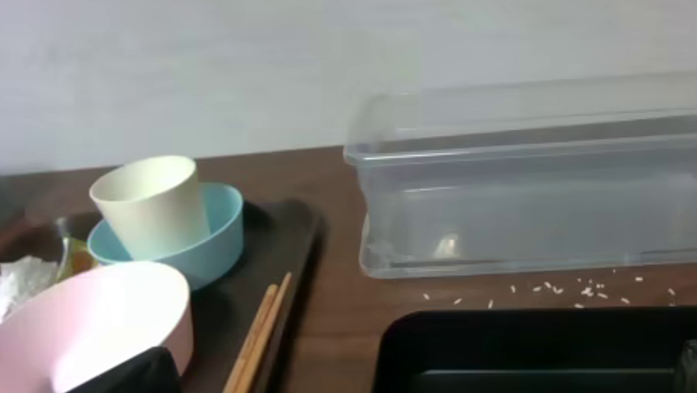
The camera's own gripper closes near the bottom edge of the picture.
[INFO] depth reading for the light blue bowl at column 209, row 257: 383 mm
[INFO] the light blue bowl at column 209, row 257 sideways distance from gripper: Left: 160 mm
